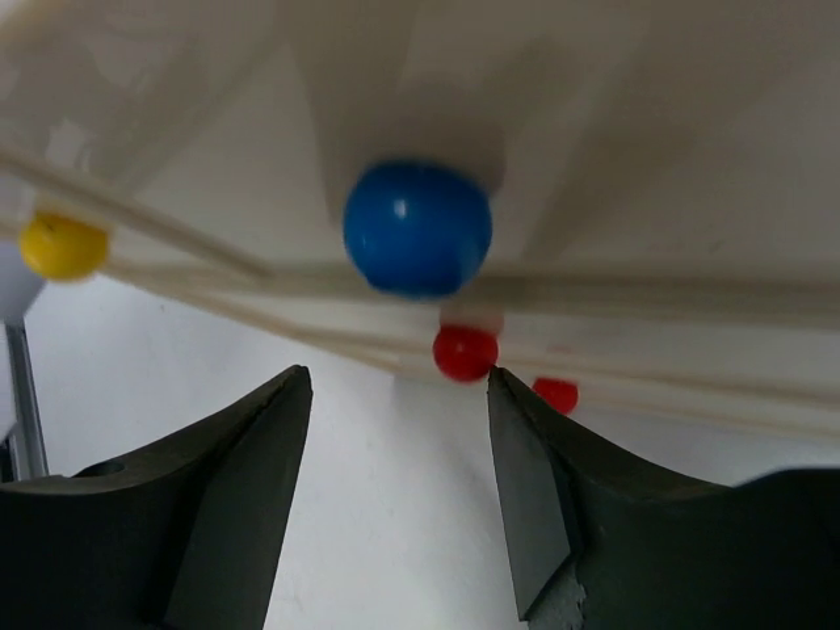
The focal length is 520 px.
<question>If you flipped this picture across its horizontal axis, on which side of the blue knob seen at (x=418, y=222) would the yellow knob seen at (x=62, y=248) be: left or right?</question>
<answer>left</answer>
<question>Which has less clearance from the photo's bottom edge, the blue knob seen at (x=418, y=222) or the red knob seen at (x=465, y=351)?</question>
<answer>the red knob</answer>
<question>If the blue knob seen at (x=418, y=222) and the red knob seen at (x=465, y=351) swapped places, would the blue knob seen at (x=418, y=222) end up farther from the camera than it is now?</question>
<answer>yes</answer>
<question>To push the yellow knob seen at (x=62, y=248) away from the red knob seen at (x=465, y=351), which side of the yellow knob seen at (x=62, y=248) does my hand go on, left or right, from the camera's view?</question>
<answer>right</answer>
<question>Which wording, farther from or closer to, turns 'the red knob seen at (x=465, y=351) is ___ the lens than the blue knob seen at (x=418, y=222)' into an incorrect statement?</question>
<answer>closer to</answer>
